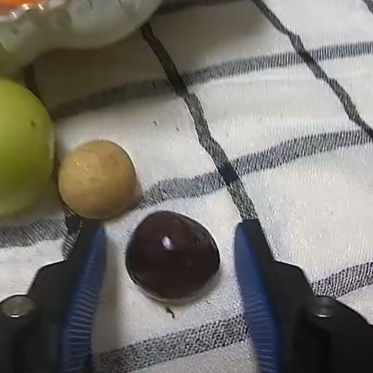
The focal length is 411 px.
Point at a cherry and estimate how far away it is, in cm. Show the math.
Position in the image: (172, 266)
Opposite edges: (129, 238), (216, 279)
Span in the image = √((216 - 129)² + (279 - 238)²) = 96 px
True span ≈ 2.7 cm
Distance from the camera = focal length · true span / span in the image = 411 · 2.7 / 96 = 11.6 cm
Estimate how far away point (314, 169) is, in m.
0.145
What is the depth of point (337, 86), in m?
0.169
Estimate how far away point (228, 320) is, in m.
0.115
